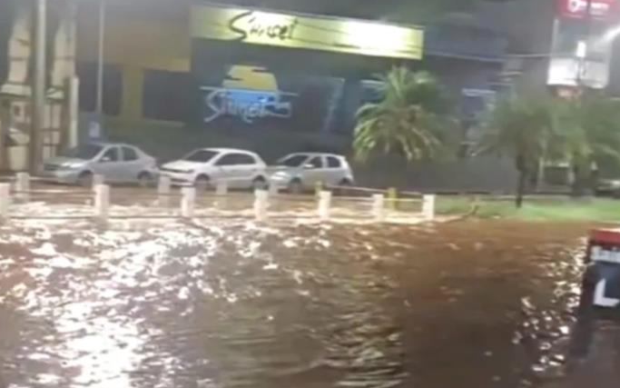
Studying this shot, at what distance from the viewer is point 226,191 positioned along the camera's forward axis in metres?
30.5

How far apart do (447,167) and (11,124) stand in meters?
16.1

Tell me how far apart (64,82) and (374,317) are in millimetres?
23761

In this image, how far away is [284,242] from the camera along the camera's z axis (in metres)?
19.6

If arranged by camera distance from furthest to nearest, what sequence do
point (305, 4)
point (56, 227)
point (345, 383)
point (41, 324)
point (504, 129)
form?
point (305, 4) > point (504, 129) > point (56, 227) > point (41, 324) > point (345, 383)

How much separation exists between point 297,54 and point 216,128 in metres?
4.51

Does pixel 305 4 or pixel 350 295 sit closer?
pixel 350 295

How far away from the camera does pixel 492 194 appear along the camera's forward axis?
38.4m

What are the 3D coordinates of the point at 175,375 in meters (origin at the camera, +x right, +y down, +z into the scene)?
(-1.12, 1.52, 9.19)

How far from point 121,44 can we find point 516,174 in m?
15.8

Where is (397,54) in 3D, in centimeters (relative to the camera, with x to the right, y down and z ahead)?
(335, -537, 4220)

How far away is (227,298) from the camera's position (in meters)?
13.4

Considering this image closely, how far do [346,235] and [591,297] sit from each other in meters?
8.72

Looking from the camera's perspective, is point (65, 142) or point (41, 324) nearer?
point (41, 324)

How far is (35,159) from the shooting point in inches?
1218

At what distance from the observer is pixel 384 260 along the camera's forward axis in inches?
709

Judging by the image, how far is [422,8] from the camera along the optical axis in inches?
1725

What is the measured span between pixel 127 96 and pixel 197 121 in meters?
2.76

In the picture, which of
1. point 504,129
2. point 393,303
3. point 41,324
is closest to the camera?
point 41,324

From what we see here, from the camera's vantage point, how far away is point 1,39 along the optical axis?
33.8m

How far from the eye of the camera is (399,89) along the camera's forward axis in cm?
3817

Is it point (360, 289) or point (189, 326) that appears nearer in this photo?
point (189, 326)

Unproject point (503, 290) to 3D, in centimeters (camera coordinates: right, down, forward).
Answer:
(276, 137, 1565)
